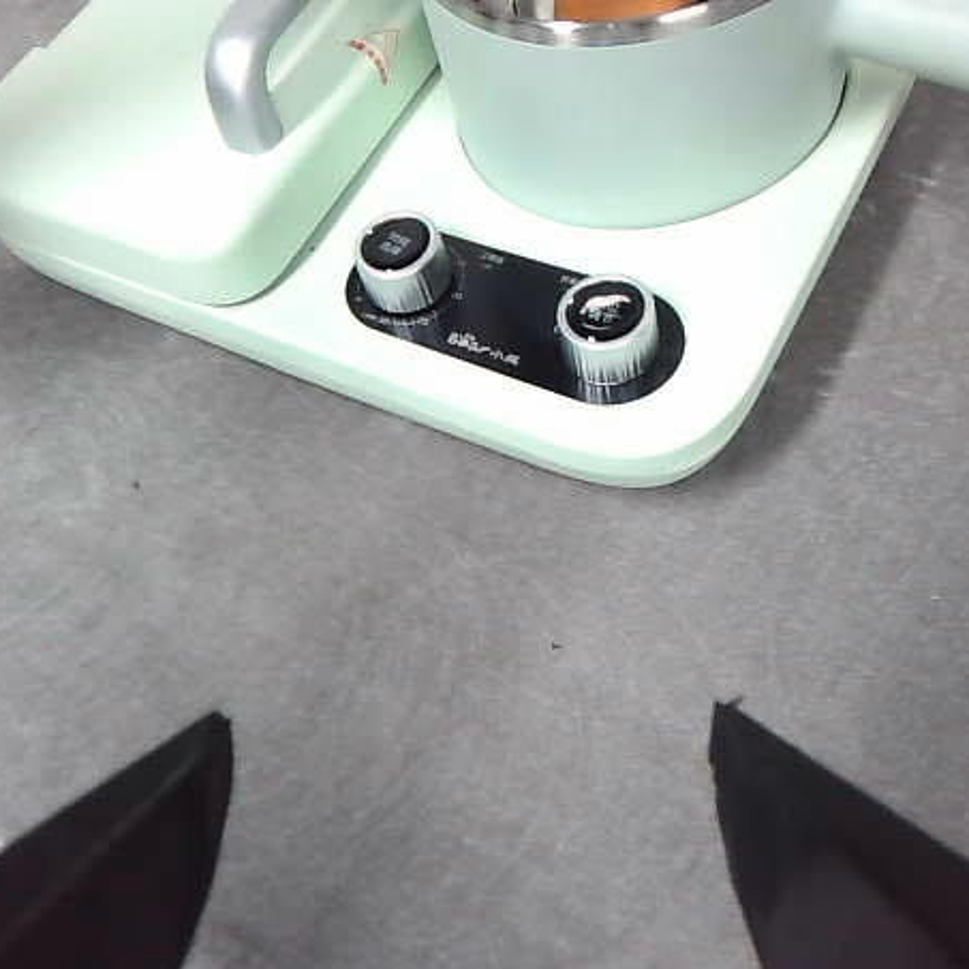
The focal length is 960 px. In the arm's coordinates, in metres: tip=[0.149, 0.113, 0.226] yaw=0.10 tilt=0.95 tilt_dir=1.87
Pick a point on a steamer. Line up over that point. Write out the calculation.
Steamer: at (642, 105)
Where the gripper would land: (645, 961)
Error right in the picture ≈ 0.032 m
Error up in the picture ≈ 0.240 m
Picture right, in the arm's axes = (cos(yaw), sin(yaw)) = (cos(0.10), sin(0.10)) = (0.995, 0.100)
Picture up, in the arm's axes = (-sin(yaw), cos(yaw)) = (-0.100, 0.995)
Move = error right × picture right + error up × picture up = 0.032 × (0.995, 0.100) + 0.240 × (-0.100, 0.995) = (0.008, 0.242) m
Goal = tip + move = (0.149, 0.113) + (0.008, 0.242) = (0.157, 0.355) m
Length of the move = √(0.008² + 0.242²) = 0.242 m
Already lined up (within 0.02 m)? 0.242 ≥ 0.02, so no
